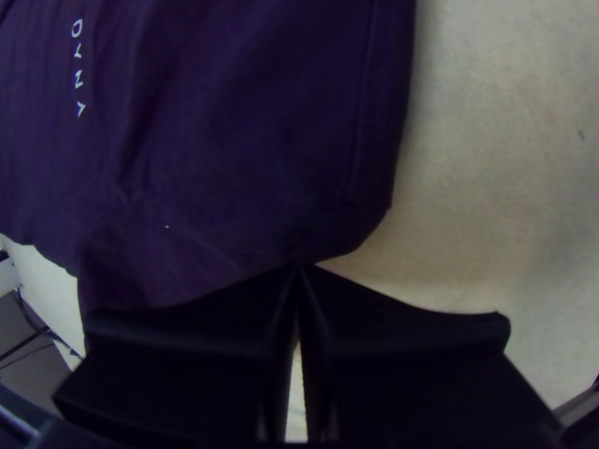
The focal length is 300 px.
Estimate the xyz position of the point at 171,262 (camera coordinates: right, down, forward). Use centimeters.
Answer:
(-6.3, 2.0, 13.9)

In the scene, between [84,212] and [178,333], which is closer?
[178,333]

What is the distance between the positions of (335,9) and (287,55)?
2.2 centimetres

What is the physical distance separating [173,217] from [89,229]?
0.08 m

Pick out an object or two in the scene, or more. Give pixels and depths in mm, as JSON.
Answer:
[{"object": "shirt", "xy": [247, 147], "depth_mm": 101}]

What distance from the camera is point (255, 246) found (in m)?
0.11

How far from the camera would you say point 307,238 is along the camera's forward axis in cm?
10.5

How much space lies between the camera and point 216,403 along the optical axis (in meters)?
0.03

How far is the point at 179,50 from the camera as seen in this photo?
0.318 ft

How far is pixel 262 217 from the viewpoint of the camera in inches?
4.26

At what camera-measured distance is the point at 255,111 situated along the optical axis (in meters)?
0.10

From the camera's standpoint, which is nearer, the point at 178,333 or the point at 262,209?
the point at 178,333

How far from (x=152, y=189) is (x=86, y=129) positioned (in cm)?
6.1

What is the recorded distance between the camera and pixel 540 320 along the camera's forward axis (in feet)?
0.30

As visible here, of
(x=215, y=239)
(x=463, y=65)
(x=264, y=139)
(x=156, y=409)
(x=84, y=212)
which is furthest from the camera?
(x=84, y=212)

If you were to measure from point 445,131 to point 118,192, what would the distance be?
148 millimetres

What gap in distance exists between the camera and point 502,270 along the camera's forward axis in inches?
3.56

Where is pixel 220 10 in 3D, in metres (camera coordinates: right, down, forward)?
(-0.029, -0.076, 0.085)
